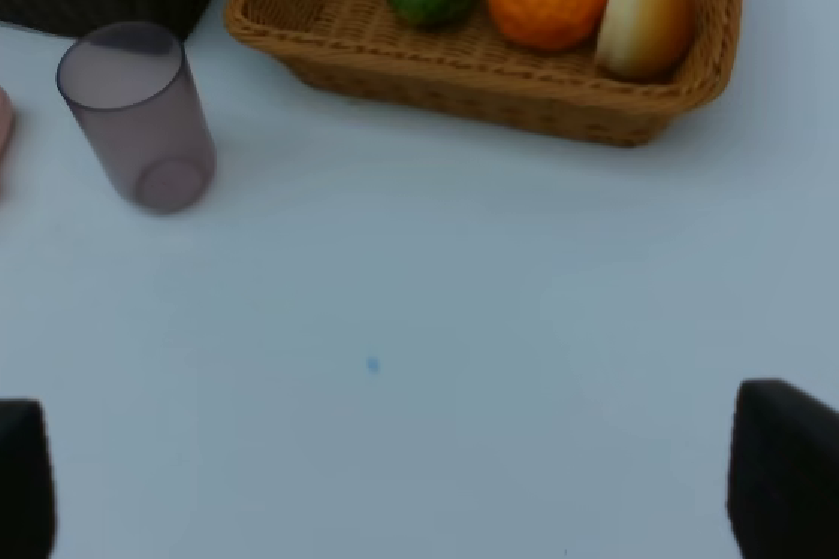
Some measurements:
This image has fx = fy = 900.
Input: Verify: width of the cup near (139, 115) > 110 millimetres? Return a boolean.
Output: False
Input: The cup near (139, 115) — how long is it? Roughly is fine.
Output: 10 centimetres.
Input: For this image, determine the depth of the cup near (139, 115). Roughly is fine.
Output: 42 centimetres.
